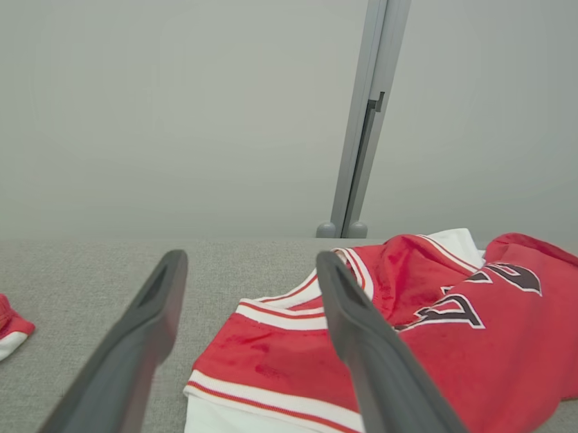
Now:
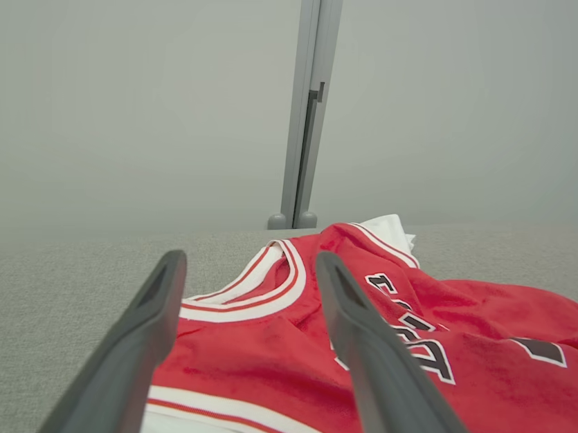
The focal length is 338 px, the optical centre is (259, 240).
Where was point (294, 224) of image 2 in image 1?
[343, 233]
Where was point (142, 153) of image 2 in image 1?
[200, 158]
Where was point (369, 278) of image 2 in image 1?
[444, 289]
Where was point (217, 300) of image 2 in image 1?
[284, 304]
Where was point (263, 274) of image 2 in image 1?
hidden
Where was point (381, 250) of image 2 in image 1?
[453, 264]
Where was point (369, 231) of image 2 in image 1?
[439, 244]
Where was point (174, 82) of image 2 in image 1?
[235, 90]
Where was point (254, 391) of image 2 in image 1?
[332, 397]
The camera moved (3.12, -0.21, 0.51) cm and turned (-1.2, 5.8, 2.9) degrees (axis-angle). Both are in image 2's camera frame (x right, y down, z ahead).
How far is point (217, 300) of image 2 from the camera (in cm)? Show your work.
Match in image 1: (284, 304)
Lens distortion: small
With the camera's turn undone = (284, 304) rotated by (1.2, -5.8, -2.9) degrees = (253, 296)
Parallax in x = 253 − 217 = 36 px
Pixels from centre = 253 − 259 = -6 px
Depth = (focal length × move right − pixels from centre × move ahead) / parallax = (338 × 3.12 − (-6) × 0.51) / 36 = (1054.56 − (-3.06)) / 36 = 1057.62 / 36 = 29.4 cm
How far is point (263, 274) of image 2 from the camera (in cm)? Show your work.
Match in image 1: hidden, so can't triangulate
Depth by eye ≈ 31.1 cm
